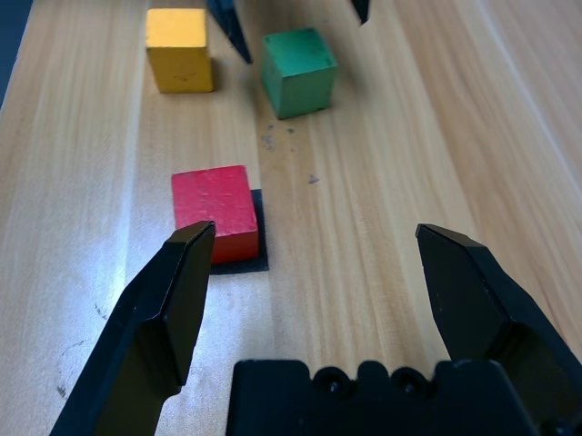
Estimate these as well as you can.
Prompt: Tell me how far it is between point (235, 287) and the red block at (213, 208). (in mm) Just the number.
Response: 48

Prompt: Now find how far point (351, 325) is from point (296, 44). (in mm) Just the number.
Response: 180

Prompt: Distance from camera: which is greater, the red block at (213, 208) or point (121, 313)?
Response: red block at (213, 208)

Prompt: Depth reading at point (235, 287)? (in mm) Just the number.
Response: 198

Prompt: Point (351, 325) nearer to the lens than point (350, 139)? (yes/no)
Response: yes

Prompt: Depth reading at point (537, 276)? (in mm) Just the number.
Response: 213

